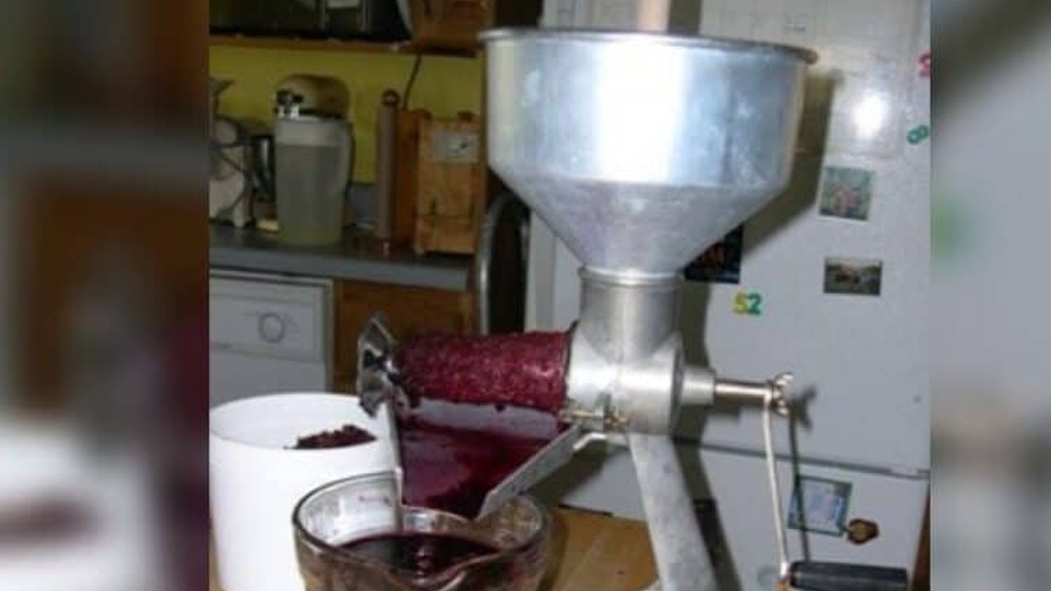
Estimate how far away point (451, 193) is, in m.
2.102
